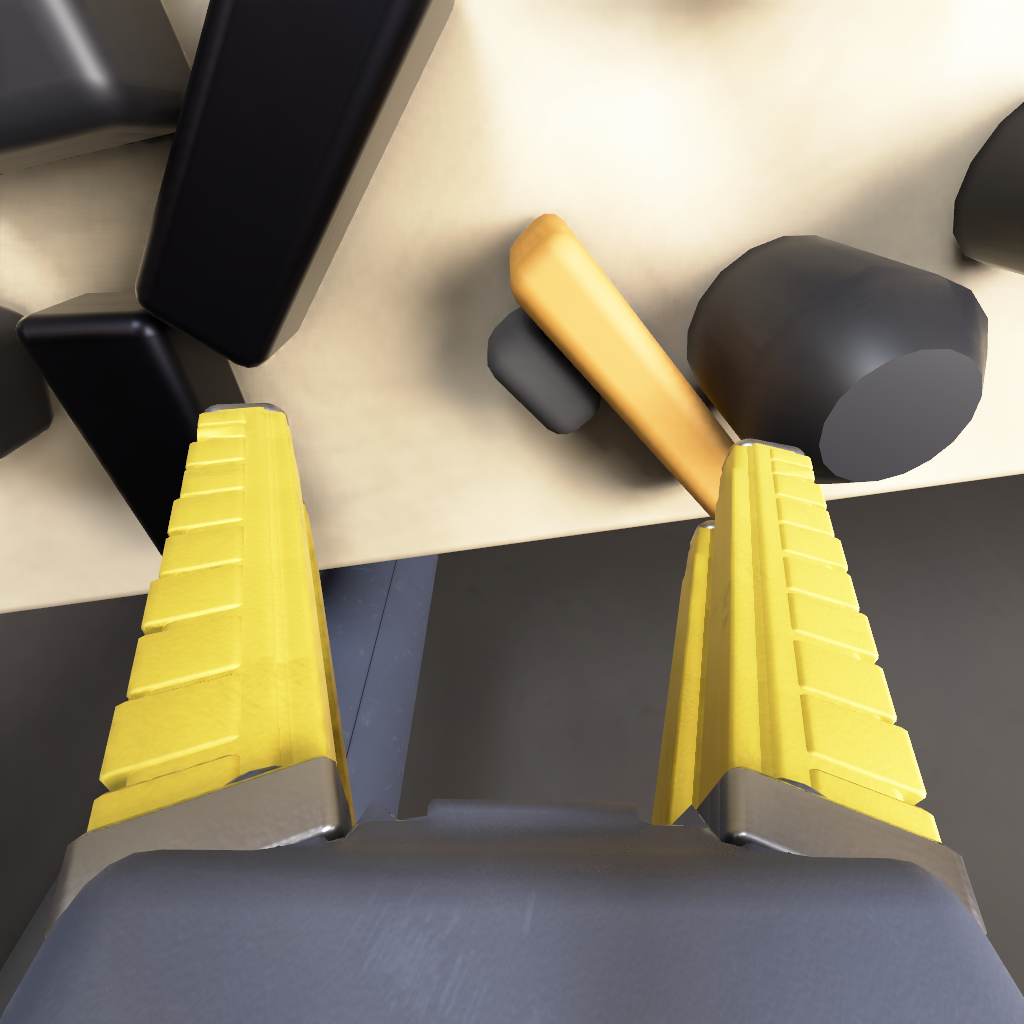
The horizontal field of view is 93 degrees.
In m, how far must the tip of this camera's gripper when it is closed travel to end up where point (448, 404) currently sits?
0.106

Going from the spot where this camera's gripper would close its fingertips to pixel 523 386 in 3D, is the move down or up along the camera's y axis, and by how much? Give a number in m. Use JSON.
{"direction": "up", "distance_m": 0.039}

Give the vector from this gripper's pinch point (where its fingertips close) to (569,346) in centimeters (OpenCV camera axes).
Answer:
(2.0, -4.7, 1.5)

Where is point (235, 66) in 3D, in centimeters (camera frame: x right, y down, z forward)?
(-7.2, -11.6, 12.5)

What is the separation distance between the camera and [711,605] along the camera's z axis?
0.100 metres

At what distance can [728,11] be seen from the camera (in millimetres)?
154

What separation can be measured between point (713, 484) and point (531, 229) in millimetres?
120

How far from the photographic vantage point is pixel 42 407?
223 millimetres

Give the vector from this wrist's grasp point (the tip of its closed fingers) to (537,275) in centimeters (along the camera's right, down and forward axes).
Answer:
(0.8, -6.4, 0.1)

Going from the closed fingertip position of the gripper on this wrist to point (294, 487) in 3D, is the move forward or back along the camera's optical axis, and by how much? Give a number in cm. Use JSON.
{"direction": "back", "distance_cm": 4.6}

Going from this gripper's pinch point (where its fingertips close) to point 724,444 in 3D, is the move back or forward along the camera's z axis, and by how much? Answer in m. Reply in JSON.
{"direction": "forward", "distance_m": 0.040}

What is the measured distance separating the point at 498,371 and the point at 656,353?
57 mm

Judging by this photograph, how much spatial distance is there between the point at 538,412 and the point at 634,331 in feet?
0.157

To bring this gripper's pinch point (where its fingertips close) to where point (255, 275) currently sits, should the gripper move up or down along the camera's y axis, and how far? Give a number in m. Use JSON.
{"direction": "up", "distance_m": 0.068}

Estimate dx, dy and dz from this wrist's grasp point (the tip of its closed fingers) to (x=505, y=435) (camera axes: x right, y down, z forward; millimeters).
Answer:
(-3, -31, 102)

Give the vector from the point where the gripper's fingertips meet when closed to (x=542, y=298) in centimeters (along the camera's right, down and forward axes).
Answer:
(1.0, -5.9, 0.4)

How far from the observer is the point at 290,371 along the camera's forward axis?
8.90 inches

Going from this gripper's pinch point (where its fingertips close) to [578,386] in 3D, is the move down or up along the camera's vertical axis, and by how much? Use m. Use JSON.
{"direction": "up", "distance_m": 0.040}

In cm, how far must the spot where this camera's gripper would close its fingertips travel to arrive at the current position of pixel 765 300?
11.2

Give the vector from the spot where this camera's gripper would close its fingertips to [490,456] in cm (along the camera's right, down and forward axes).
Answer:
(-1.1, -2.1, 11.0)
